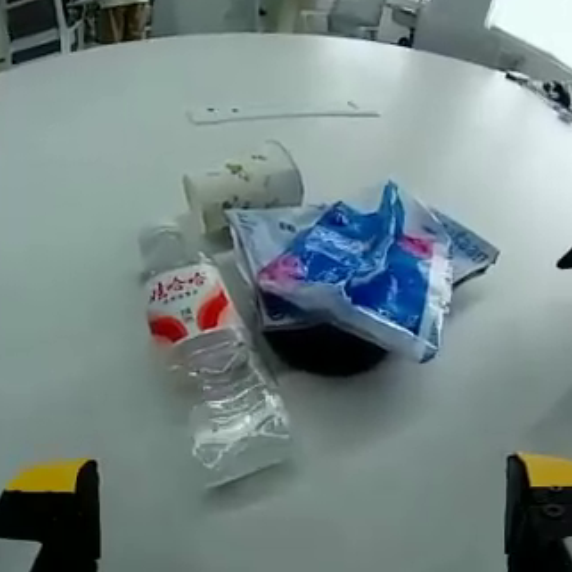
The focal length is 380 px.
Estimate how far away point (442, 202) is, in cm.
40.1
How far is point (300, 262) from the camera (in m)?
0.226
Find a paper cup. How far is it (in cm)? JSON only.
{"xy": [261, 180], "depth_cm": 27.3}
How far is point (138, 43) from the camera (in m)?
0.721
